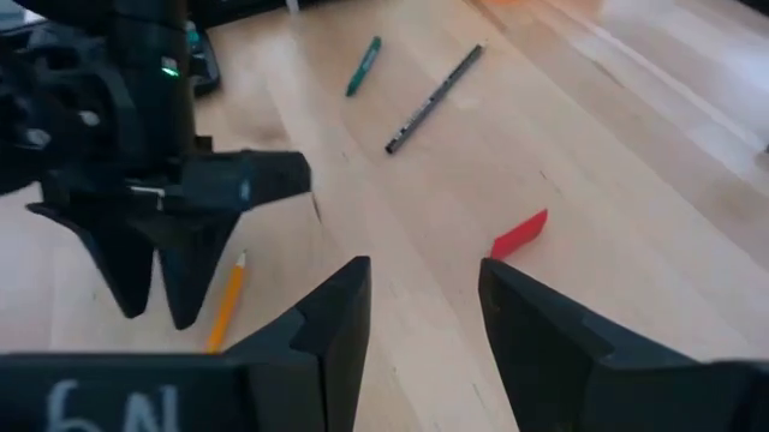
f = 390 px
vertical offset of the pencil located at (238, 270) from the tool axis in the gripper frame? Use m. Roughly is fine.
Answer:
down by 0.07 metres
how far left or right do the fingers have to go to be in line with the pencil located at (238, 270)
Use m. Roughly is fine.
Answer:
left by 0.11 metres
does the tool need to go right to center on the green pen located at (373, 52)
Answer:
no
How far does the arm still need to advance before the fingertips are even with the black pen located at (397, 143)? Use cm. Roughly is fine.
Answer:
~22 centimetres
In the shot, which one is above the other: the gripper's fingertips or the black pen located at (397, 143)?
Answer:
the black pen located at (397, 143)
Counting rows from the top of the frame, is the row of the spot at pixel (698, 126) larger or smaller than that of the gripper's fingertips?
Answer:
smaller
